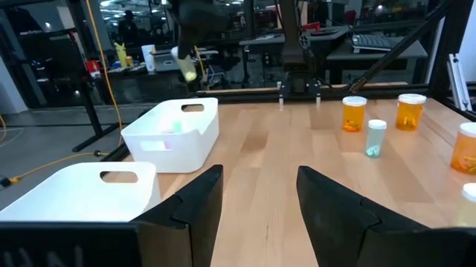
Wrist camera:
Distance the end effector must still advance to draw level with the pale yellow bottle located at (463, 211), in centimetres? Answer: 13.4
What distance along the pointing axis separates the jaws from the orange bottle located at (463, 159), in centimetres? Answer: 22.8
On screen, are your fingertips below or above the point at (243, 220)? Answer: above
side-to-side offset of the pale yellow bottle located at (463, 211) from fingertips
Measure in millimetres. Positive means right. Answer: 248
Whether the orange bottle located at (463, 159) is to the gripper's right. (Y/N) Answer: Y
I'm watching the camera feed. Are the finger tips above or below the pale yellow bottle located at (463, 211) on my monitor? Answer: above
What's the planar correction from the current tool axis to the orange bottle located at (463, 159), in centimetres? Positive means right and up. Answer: 32.4, -9.9
